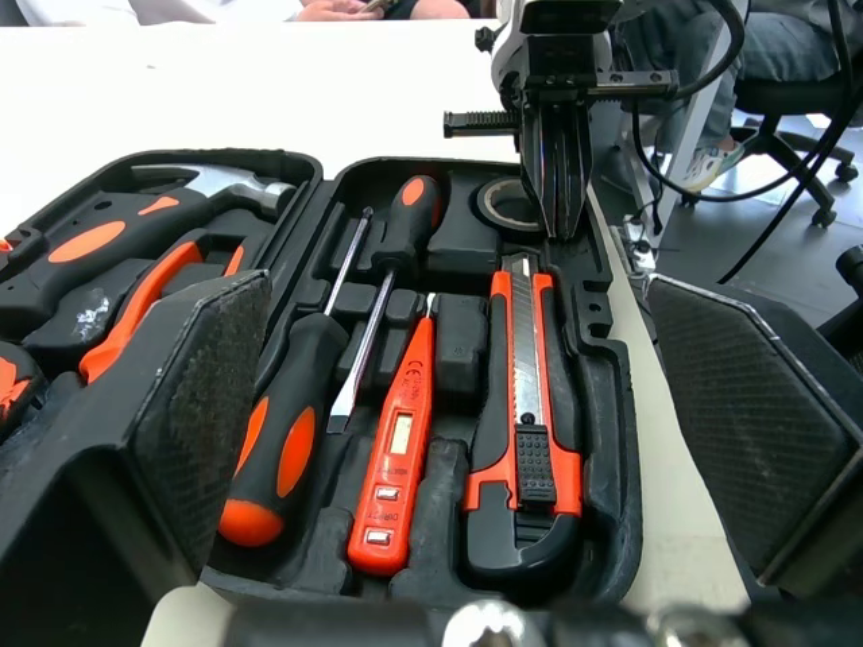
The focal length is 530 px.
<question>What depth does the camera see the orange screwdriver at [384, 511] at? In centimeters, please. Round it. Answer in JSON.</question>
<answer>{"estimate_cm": 16}</answer>
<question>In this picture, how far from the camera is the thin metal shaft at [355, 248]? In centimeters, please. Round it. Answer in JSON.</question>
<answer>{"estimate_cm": 26}</answer>
